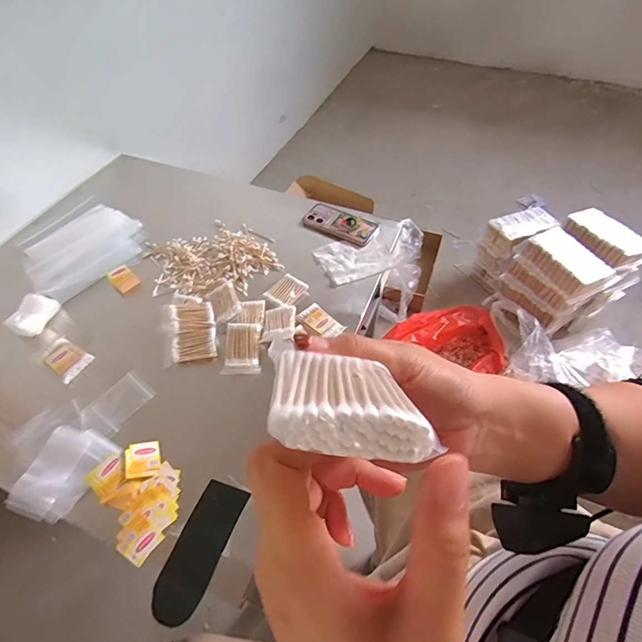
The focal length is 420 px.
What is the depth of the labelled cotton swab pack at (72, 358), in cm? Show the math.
Opposite edges: (52, 343), (81, 372)
True size ≈ 7.1 cm
Size in the image = √((81 - 52)² + (372 - 343)²) = 41 px
Depth = focal length × true size / size in the image = 420 × 7.1 / 41 = 72.7 cm
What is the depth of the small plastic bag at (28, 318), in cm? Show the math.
Opposite edges: (48, 297), (18, 335)
True size ≈ 8.8 cm
Size in the image = √((48 - 18)² + (335 - 297)²) = 48 px
Depth = focal length × true size / size in the image = 420 × 8.8 / 48 = 77.0 cm
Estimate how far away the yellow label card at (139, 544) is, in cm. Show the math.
Opposite edges: (152, 522), (123, 557)
True size ≈ 6.0 cm
Size in the image = √((152 - 123)² + (557 - 522)²) = 45 px
Depth = focal length × true size / size in the image = 420 × 6.0 / 45 = 56.0 cm
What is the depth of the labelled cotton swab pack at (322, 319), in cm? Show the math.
Opposite edges: (302, 310), (335, 337)
True size ≈ 7.7 cm
Size in the image = √((335 - 302)² + (337 - 310)²) = 43 px
Depth = focal length × true size / size in the image = 420 × 7.7 / 43 = 75.2 cm
